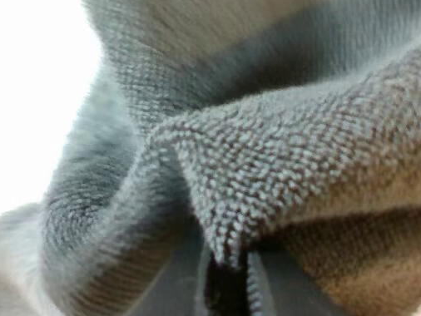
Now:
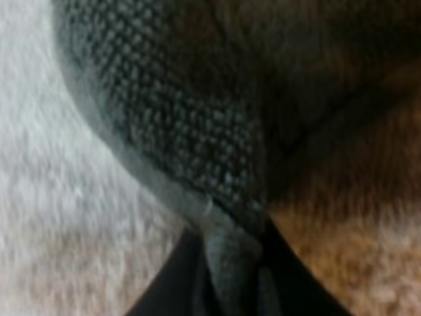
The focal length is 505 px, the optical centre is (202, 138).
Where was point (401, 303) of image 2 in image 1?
out of view
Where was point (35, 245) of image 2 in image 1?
out of view
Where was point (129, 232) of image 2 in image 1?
out of view
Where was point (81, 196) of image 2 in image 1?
out of view
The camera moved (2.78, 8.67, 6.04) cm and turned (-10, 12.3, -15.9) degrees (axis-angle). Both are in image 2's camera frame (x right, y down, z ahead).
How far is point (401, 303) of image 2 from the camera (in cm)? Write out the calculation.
In image 1: out of view, so can't triangulate
Estimated depth ≈ 12.2 cm
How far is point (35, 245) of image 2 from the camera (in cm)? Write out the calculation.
In image 1: out of view, so can't triangulate
Estimated depth ≈ 14.0 cm
